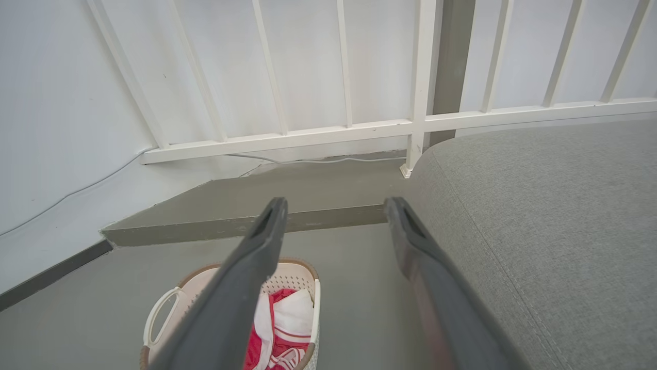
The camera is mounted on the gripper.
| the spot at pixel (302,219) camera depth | 29.9 inches |
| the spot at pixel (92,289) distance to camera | 27.0 inches |
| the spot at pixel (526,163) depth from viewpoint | 13.4 inches |
